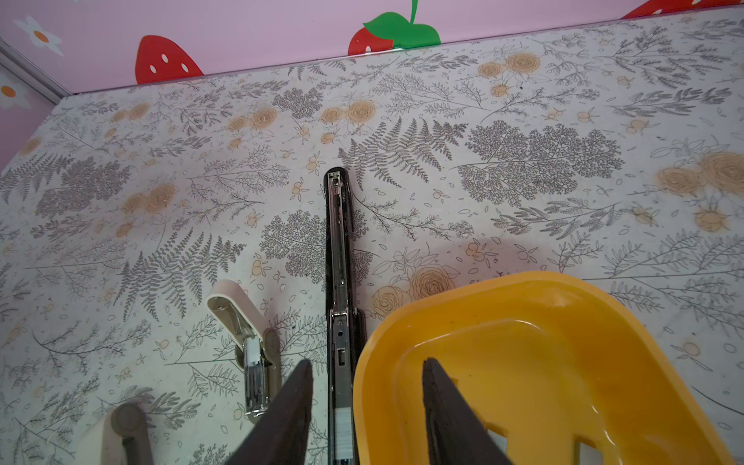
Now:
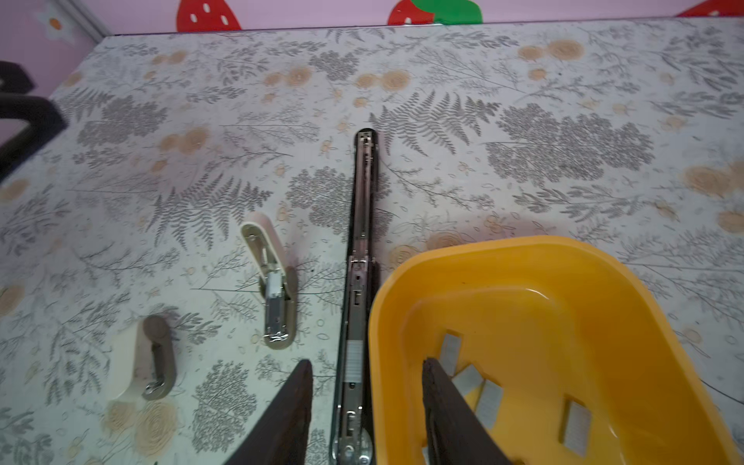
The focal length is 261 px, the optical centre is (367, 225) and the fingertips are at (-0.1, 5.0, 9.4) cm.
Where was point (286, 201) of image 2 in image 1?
[261, 252]
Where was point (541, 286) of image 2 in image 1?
[531, 316]
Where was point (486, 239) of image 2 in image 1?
[470, 274]
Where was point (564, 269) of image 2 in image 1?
[551, 301]
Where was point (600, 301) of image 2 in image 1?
[592, 331]
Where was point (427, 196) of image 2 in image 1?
[405, 229]
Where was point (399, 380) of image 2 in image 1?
[397, 447]
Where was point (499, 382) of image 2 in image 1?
[502, 430]
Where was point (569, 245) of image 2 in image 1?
[554, 280]
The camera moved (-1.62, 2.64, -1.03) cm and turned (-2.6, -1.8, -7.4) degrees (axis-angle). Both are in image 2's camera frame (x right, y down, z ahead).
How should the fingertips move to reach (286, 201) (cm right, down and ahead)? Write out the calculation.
Match in image 1: (261, 252)
Lens distortion: small, but non-square pixels can throw off triangulation
Depth by eye ≈ 29.7 cm
Right of the camera = (x - centre x) * depth / focal length = (286 - 367) * 29.7 / 261 = -9.2 cm
Down from the camera = (y - centre y) * depth / focal length = (201 - 225) * 29.7 / 261 = -2.7 cm
From the fingertips = (right, down, depth) - fingertips = (-9.2, -2.7, 29.7) - (-0.1, 5.0, 9.4) = (-9.1, -7.7, 20.3) cm
Would closing now pinch that exact spot? no
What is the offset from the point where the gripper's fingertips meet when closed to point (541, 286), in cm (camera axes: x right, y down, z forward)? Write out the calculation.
Match in image 1: (531, 316)
Lens distortion: small
With the camera's turn undone = (531, 316) rotated by (2.6, 1.8, 7.4) degrees = (527, 325)
Shift in y = 325 - 286 = 39 px
Pixels from centre = 325 - 225 = 100 px
Depth = (focal length * move down - pixels from centre * move ahead) / shift = (261 * 2.64 - 100 * (-1.03)) / 39 = (689.04 - (-103)) / 39 = 792.04 / 39 = 20.3 cm
Right of the camera ≈ 13.6 cm
Down from the camera ≈ 4.4 cm
From the fingertips = (right, down, depth) - fingertips = (13.6, 4.4, 20.3) - (-0.1, 5.0, 9.4) = (13.7, -0.6, 10.9) cm
Would closing now pinch that exact spot? no
